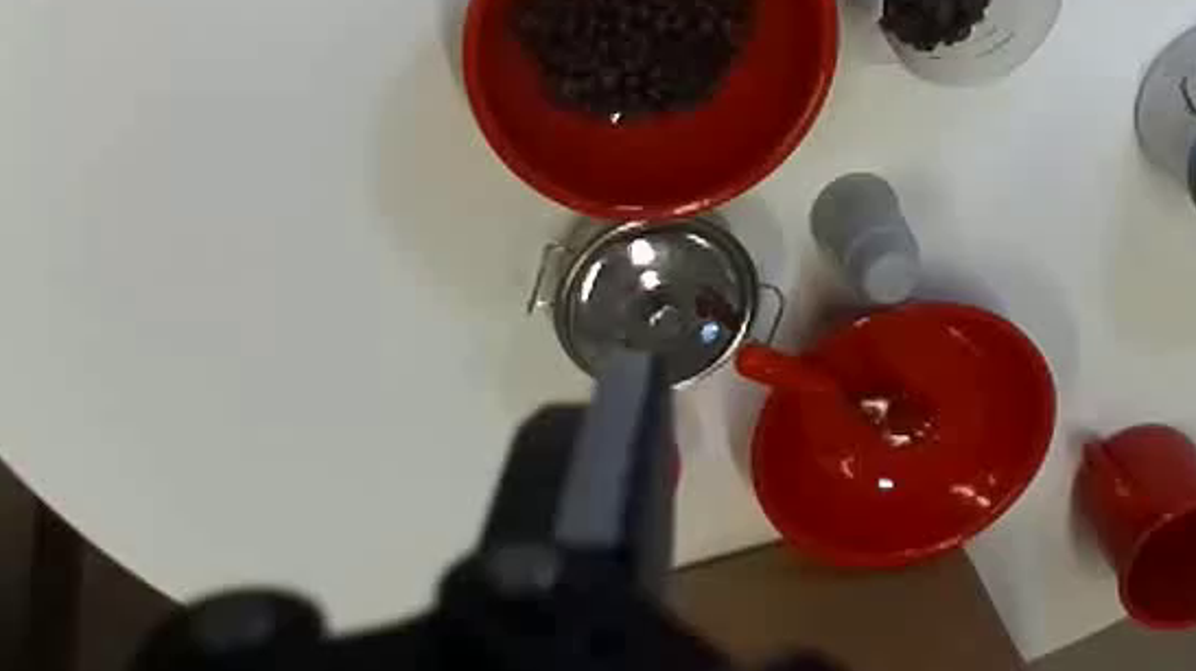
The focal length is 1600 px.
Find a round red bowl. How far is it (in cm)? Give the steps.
Pixel: (637, 169)
Endpoints: (461, 59), (838, 25)
Size in the image = sqrt((838 - 461)**2 + (59 - 25)**2) = 379 px
Real size ~ 16.4 cm
Depth = focal length * real size / size in the image = 1600 * 16.4 / 379 = 69.2 cm
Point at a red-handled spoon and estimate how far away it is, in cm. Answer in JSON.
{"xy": [790, 377], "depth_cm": 77.0}
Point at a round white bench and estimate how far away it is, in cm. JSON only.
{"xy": [123, 18], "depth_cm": 68.3}
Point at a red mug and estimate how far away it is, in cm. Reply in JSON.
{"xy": [1151, 481], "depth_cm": 85.8}
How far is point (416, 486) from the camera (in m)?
0.827
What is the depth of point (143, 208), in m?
0.724
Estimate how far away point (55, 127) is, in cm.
69.8
